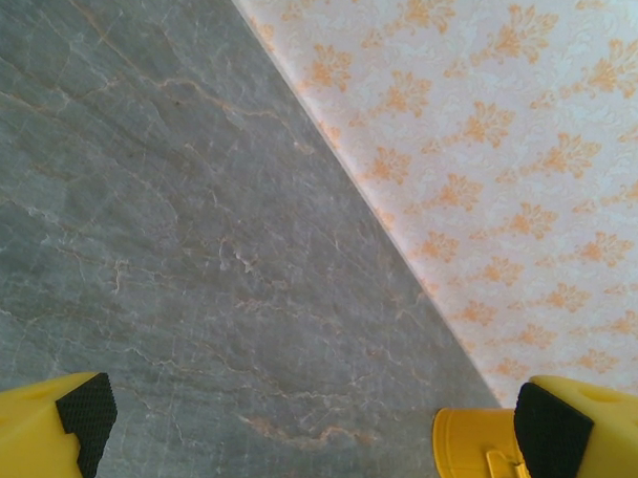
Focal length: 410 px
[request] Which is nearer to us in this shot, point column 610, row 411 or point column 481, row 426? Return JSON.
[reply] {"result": "point column 610, row 411"}
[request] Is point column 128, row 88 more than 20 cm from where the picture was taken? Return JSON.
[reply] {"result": true}
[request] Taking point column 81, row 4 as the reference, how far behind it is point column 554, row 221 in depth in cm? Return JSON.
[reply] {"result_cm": 22.6}
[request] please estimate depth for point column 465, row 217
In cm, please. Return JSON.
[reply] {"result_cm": 54.7}
